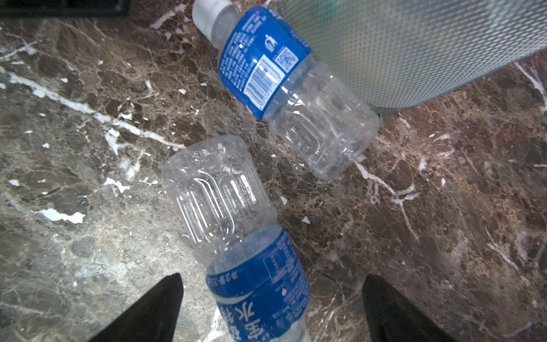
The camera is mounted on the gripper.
Is the tool center point of the end effector to the left of the blue-labelled bottle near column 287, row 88?
A) No
B) Yes
B) Yes
Along the horizontal axis of the image, is the blue-labelled bottle left or right of the white cap near column 200, row 18?
A) left
B) right
B) right
Toward the white cap near column 200, row 18 in the image: is the blue-labelled bottle moved up or down?
A) up
B) down
A) up
Looking at this image, if the gripper moves 5 centimetres forward, will the fingertips stop short of the blue-labelled bottle?
A) Yes
B) No
A) Yes
